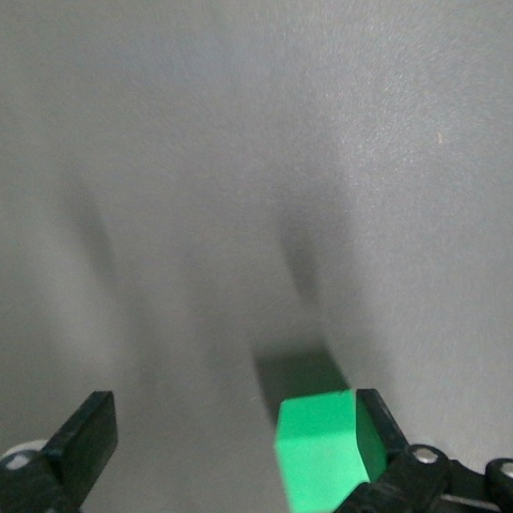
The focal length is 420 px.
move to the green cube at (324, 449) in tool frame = Right 3.5 cm, down 1.4 cm, forward 0.1 cm.
